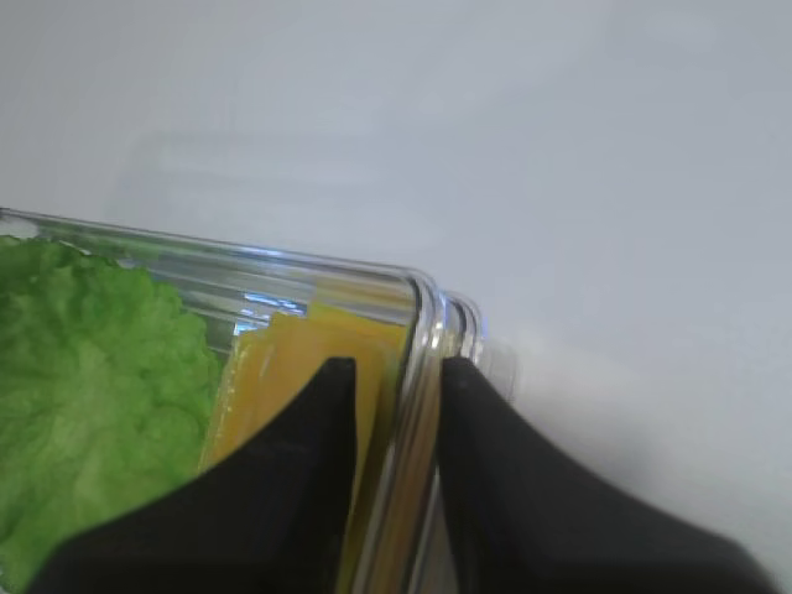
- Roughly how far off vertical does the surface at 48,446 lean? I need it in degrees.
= 73
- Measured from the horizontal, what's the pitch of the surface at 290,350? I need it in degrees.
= 16
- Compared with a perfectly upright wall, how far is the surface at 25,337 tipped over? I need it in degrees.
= 29
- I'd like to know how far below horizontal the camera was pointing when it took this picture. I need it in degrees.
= 57
